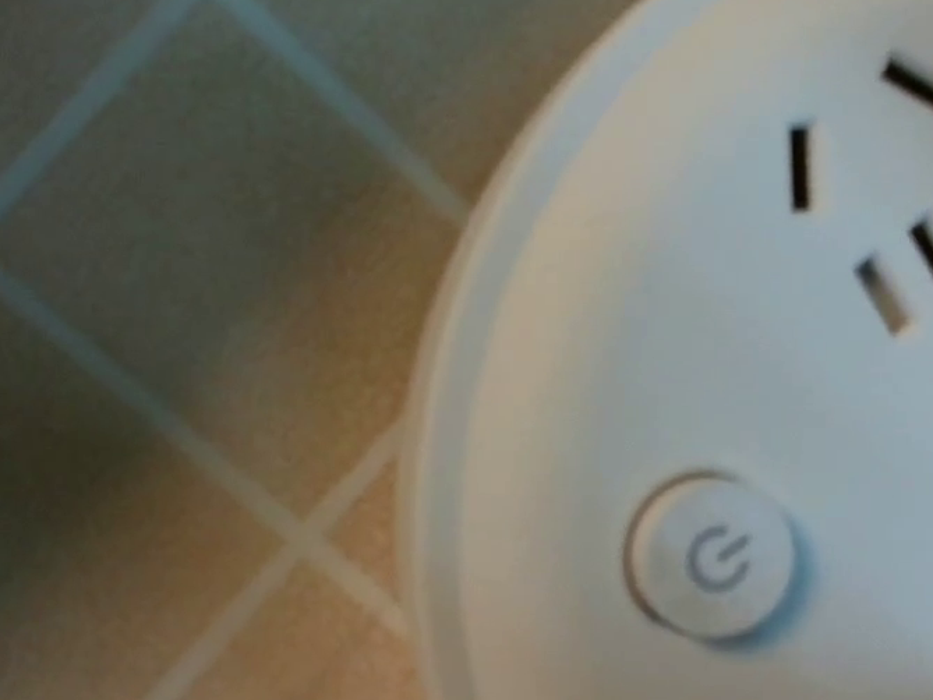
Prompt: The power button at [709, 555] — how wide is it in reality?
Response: About 1.6 cm.

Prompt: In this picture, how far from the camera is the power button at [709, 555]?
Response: About 11.4 cm.

